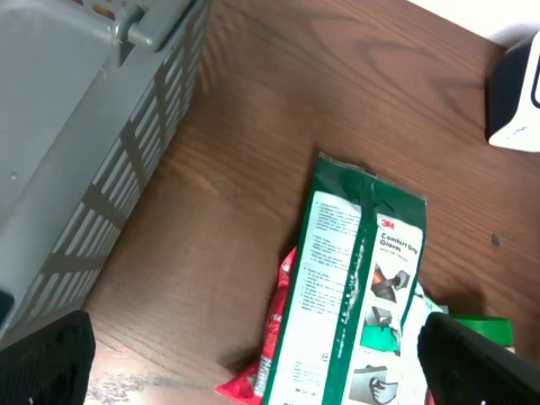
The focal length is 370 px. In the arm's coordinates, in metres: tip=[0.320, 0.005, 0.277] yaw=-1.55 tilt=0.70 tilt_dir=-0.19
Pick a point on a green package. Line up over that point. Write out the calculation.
Green package: at (336, 366)
Where the gripper would land: (201, 299)
Gap right in the picture ≈ 0.123 m
Gap up in the picture ≈ -0.057 m
Picture right, in the arm's axes = (cos(yaw), sin(yaw)) = (cos(-1.55), sin(-1.55)) = (0.021, -1.000)
Picture up, in the arm's axes = (-sin(yaw), cos(yaw)) = (1.000, 0.021)
Move = gap right × picture right + gap up × picture up = 0.123 × (0.021, -1.000) + (-0.057) × (1.000, 0.021) = (-0.054, -0.124) m
New position = tip + move = (0.320, 0.005) + (-0.054, -0.124) = (0.266, -0.119) m
Distance to move = √((-0.054)² + (-0.124)²) = 0.135 m
Lined up to begin with (within 0.02 m)? 0.135 ≥ 0.02, so no
